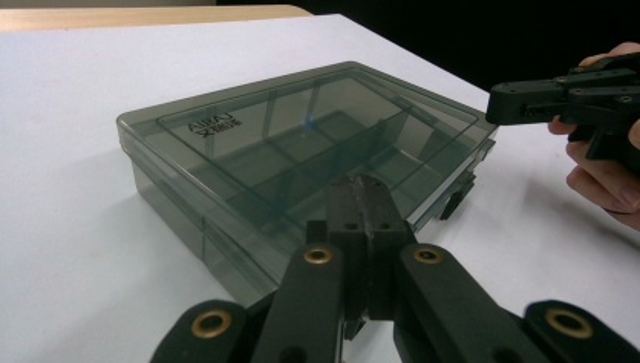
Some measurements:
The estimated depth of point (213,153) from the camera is 0.22 metres.
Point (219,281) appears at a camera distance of 0.15 metres.
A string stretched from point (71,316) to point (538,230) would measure 0.30 metres.
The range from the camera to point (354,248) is 0.08 metres.
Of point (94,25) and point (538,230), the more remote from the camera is point (94,25).
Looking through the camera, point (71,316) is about 0.13 metres away.
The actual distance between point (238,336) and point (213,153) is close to 0.18 metres.
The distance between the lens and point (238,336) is 0.05 metres.
